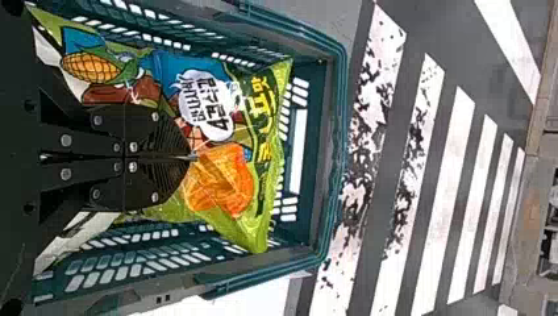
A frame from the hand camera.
The direct distance between point x=449, y=92 and the crate at pixel x=333, y=145 works out to 9.3ft.
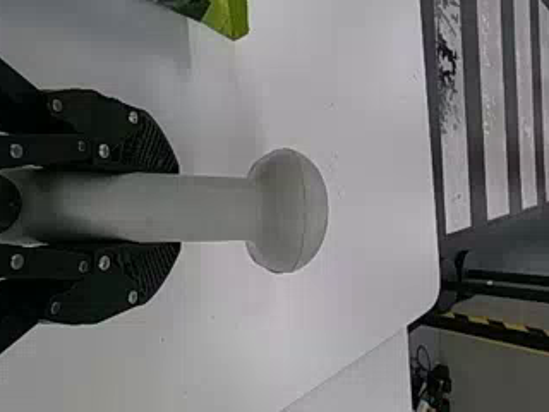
The direct distance between the green bag at pixel x=229, y=16 and point x=307, y=121 works out to 0.4ft.
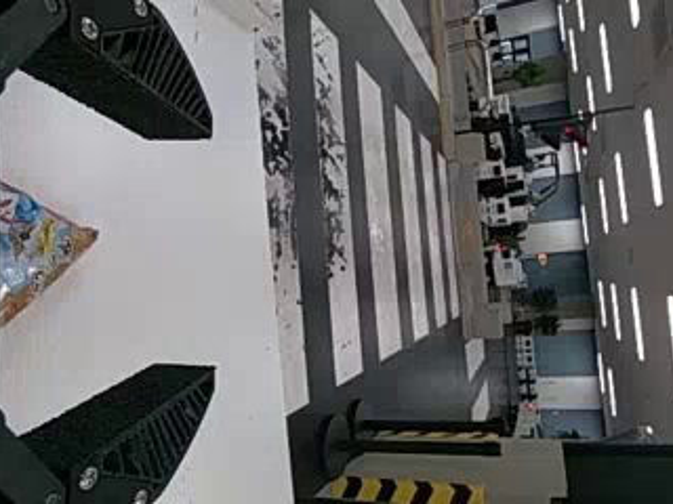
The direct distance between the snack bag at pixel x=36, y=242 and point x=423, y=374 works out to 13.9ft.
